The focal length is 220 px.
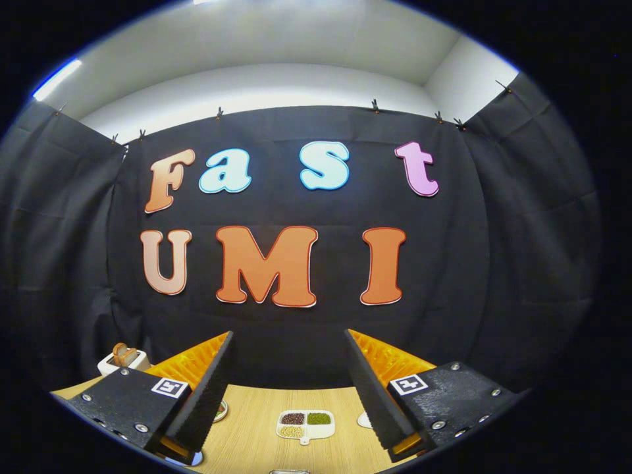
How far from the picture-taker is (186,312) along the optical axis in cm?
69.0

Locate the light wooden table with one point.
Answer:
(251,434)

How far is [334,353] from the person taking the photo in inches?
26.21

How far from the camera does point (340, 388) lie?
641 mm

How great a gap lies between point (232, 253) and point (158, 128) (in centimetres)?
106.0

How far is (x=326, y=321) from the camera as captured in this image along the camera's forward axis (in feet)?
2.242

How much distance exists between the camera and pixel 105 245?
689 millimetres

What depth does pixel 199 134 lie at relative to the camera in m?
0.808

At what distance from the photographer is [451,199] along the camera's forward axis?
0.760 meters

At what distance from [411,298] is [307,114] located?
0.965 metres

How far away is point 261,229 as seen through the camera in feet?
2.386

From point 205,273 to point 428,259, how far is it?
826 millimetres

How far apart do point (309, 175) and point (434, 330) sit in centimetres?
83.6

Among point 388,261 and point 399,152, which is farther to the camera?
point 399,152

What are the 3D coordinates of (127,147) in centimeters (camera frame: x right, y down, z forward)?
(-112.1, -66.3, 82.0)

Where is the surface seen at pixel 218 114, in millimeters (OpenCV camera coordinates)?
(-457, -718, 831)

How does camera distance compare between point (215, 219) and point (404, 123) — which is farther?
point (404, 123)
